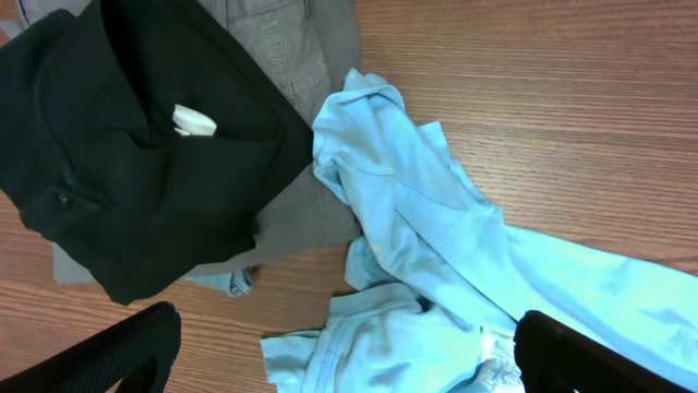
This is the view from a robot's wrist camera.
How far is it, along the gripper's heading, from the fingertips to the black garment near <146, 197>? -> Approx. 6 in
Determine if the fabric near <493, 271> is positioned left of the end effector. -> No
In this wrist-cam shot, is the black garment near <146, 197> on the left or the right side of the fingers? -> Left
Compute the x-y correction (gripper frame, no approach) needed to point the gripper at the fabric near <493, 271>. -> 5 in right; 4 in down
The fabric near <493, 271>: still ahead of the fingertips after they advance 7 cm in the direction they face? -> Yes
